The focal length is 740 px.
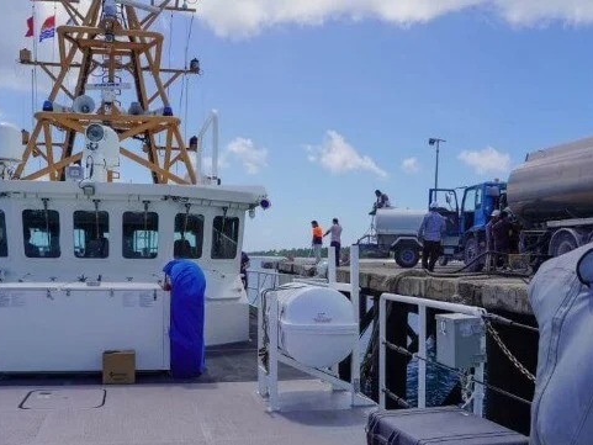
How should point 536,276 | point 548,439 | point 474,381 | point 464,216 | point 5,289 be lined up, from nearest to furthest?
point 548,439 → point 536,276 → point 474,381 → point 5,289 → point 464,216

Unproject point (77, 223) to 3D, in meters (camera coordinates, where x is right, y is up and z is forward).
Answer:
(-3.01, -0.02, 10.25)

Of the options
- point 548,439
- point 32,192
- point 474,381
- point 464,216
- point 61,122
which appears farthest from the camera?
point 464,216

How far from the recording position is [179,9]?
1315 cm

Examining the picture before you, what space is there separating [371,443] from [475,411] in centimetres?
85

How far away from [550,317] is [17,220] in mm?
8729

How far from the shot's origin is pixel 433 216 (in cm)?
1482

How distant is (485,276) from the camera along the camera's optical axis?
12.6 meters

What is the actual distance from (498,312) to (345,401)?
3743 millimetres

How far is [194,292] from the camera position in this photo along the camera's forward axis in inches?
314

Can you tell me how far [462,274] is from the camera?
1354 cm

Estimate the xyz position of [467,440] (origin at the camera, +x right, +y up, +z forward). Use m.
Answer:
(0.81, -1.03, 3.50)

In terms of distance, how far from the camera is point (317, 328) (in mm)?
6100

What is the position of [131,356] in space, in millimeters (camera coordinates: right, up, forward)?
(-1736, -1413, 7846)

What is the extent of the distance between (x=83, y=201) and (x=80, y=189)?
0.27 metres

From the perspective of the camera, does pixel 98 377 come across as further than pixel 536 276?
Yes

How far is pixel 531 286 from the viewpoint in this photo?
123 inches

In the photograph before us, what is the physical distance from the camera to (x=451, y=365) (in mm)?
4389

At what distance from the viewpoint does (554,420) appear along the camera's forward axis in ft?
8.53

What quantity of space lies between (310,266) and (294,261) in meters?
4.77

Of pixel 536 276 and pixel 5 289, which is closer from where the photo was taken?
pixel 536 276

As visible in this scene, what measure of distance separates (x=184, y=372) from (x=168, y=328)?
0.51 metres

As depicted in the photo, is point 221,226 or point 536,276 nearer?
point 536,276
